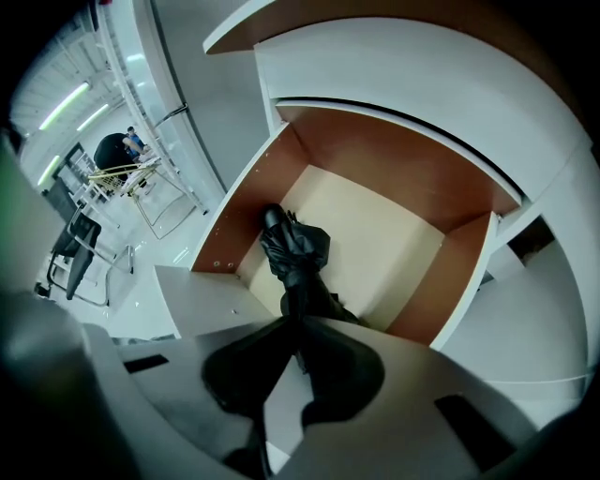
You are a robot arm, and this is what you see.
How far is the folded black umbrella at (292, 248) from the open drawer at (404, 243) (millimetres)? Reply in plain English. The estimated distance from the open drawer at (404, 243) to the folded black umbrella at (292, 248) is 163 millimetres.
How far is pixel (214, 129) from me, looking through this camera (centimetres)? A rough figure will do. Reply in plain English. The distance from the camera to pixel (214, 129) is 34 centimetres.
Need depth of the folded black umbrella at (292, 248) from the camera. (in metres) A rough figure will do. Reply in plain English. The range from the camera to the folded black umbrella at (292, 248) is 0.18 metres.
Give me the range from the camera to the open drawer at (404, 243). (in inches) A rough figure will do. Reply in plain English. The z-distance from the camera to the open drawer at (404, 243) is 7 inches.
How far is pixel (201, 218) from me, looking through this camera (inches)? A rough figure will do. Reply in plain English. The distance from the camera to pixel (201, 218) is 37 inches.
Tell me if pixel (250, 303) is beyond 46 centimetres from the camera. no
